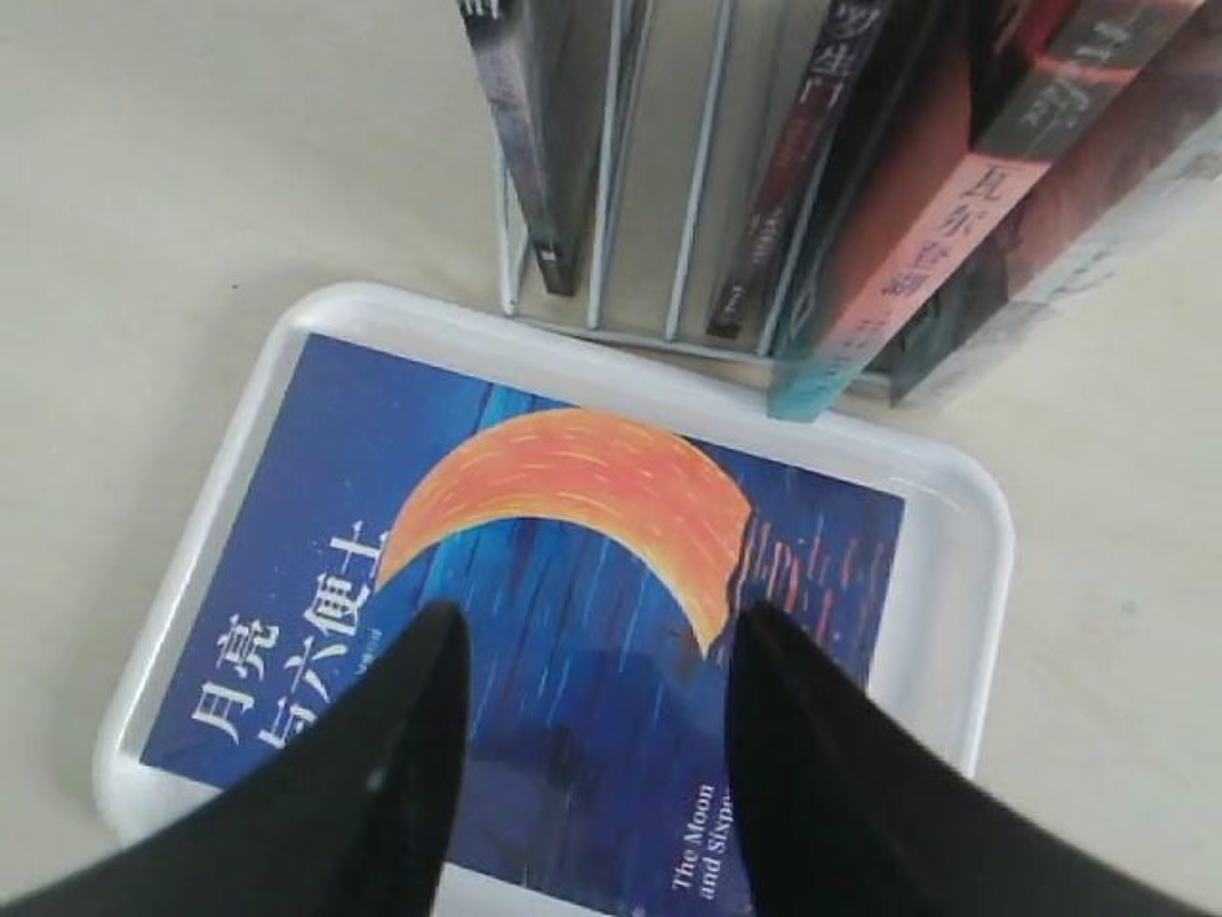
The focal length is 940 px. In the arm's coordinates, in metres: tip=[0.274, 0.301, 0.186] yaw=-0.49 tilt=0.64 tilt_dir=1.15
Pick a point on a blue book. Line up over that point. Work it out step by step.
Blue book: pixel (600, 543)
Going straight down, the gripper lands at: (621, 680)
Offset right in the picture ≈ -0.007 m
Offset up in the picture ≈ 0.043 m
Picture right, in the arm's axes = (cos(yaw), sin(yaw)) = (cos(-0.49), sin(-0.49)) = (0.882, -0.471)
Picture up, in the arm's axes = (-sin(yaw), cos(yaw)) = (0.471, 0.882)
Move = offset right × picture right + offset up × picture up = -0.007 × (0.882, -0.471) + 0.043 × (0.471, 0.882) = (0.014, 0.041) m
Goal = tip + move = (0.274, 0.301) + (0.014, 0.041) = (0.288, 0.342) m
Length of the move = √(0.014² + 0.041²) = 0.043 m
Lined up to begin with (within 0.02 m)? 0.043 ≥ 0.02, so no
